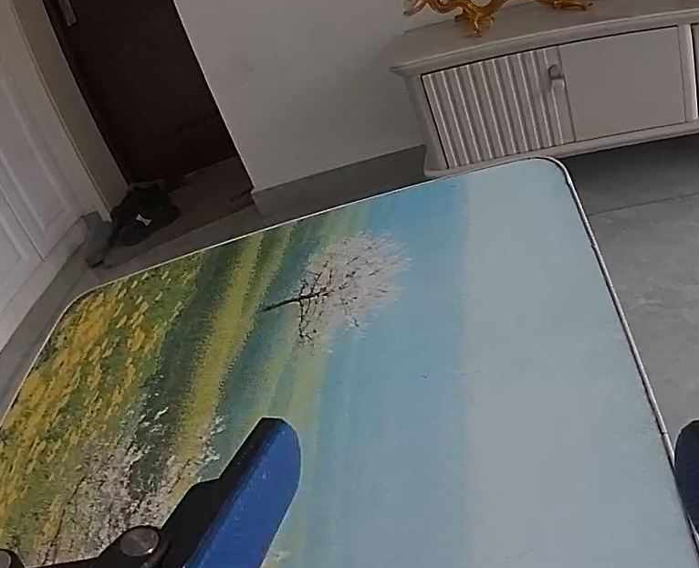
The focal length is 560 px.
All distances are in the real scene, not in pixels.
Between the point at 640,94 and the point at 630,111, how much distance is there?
46 mm

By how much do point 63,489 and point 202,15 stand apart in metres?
1.364

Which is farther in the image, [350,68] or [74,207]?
[74,207]

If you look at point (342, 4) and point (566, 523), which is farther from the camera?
point (342, 4)

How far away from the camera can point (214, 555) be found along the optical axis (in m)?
0.079

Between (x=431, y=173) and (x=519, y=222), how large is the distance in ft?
2.848

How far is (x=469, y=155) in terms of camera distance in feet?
3.936

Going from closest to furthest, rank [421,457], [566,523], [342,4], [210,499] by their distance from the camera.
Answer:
[210,499], [566,523], [421,457], [342,4]

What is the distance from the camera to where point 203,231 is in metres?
1.872

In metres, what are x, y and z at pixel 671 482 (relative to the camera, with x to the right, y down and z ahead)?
(0.138, 0.090, 0.208)

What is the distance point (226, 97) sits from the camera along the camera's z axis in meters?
1.550

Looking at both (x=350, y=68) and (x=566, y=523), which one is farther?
(x=350, y=68)

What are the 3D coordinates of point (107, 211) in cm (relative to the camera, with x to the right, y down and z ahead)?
(-113.0, -31.8, 240.4)

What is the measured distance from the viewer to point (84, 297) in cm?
63.7

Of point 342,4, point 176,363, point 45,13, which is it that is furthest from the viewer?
point 45,13

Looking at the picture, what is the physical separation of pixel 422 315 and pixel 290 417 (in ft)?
0.355

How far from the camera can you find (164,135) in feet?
7.743

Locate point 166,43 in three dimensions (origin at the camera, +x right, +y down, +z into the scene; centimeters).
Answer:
(-80.0, -95.9, 208.9)

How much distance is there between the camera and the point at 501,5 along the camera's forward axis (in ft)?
3.695

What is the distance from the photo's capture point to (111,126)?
238.7cm

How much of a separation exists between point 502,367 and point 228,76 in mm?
1429

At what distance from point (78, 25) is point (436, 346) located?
8.172 ft

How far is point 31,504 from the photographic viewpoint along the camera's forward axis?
15.00 inches
